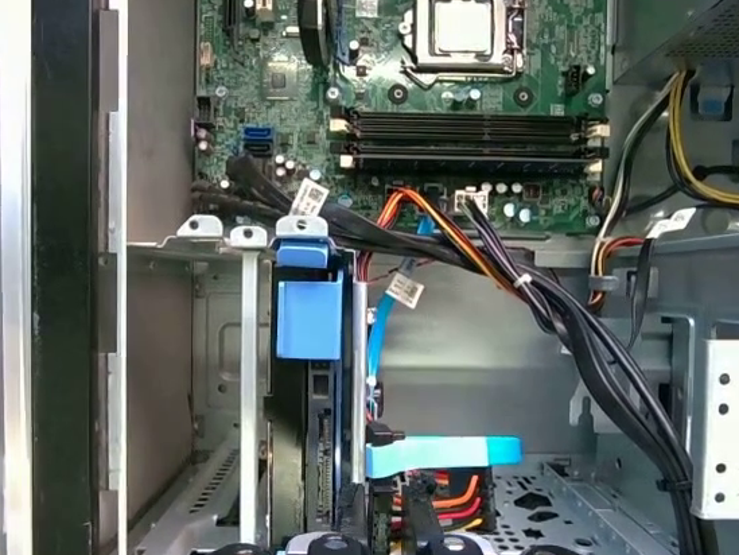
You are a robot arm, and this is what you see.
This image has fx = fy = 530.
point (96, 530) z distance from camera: 0.161 metres
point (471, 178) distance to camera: 0.319 metres
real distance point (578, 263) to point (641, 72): 0.117 metres
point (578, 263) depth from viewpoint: 0.331 metres
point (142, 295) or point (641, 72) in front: point (142, 295)
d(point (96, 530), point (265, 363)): 0.074 metres
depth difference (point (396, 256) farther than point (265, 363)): 0.095 metres
